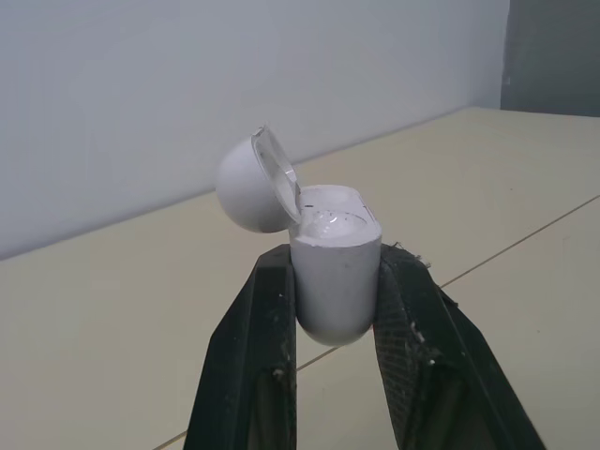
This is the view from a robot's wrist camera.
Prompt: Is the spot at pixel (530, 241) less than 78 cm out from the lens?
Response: Yes

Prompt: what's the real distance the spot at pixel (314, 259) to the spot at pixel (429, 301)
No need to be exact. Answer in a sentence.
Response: The 3D distance between the spot at pixel (314, 259) and the spot at pixel (429, 301) comes to 2 cm.

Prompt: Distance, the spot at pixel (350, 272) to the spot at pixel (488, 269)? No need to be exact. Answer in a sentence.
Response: The 3D distance between the spot at pixel (350, 272) and the spot at pixel (488, 269) comes to 27 cm.

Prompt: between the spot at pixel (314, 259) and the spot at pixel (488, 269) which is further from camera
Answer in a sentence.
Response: In this photo, of the spot at pixel (314, 259) and the spot at pixel (488, 269), the more distant one is the spot at pixel (488, 269).

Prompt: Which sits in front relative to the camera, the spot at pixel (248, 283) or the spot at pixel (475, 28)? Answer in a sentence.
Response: Between the spot at pixel (248, 283) and the spot at pixel (475, 28), the lens is nearest to the spot at pixel (248, 283).

